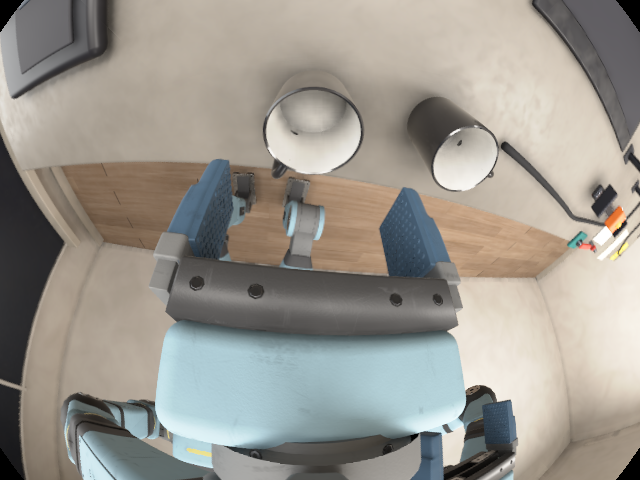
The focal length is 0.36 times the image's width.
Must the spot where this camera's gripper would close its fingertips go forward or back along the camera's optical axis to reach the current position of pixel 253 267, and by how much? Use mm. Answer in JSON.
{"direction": "back", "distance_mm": 63}

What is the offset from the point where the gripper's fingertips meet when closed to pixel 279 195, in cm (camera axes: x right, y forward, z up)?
(-23.5, 119.0, 23.7)

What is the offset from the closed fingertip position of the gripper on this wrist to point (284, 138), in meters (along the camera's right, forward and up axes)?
(-0.035, 0.100, 0.085)

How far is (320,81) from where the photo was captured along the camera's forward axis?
0.164 metres

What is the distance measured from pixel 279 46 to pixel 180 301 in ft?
0.846

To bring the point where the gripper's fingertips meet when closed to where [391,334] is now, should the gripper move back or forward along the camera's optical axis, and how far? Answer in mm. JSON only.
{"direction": "back", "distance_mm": 64}

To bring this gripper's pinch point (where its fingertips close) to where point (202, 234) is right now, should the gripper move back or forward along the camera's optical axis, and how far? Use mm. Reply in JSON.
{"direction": "back", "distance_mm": 47}

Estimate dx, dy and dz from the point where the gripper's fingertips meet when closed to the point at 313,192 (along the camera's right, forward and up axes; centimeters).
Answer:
(-3.4, 118.1, 25.0)

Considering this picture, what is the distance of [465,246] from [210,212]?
2.192m

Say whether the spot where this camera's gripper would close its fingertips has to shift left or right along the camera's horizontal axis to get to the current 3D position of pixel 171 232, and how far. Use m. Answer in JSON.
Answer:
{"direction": "left", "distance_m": 0.051}

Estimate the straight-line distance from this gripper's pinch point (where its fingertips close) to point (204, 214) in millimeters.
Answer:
64

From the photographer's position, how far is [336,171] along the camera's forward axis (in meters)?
0.324

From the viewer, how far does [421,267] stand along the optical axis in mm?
97

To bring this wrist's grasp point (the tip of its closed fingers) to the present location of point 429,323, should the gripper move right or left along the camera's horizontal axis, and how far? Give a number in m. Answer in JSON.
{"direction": "right", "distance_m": 0.039}

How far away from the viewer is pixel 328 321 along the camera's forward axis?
61 mm

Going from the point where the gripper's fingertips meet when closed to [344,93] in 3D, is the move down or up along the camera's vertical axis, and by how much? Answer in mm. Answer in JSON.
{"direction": "up", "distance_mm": 97}

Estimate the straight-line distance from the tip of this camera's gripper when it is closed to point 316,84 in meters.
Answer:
0.102

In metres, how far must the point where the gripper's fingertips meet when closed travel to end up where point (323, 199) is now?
1.246

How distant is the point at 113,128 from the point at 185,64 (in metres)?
0.166

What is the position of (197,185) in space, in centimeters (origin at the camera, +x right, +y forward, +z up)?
(-5.4, 9.0, 2.4)
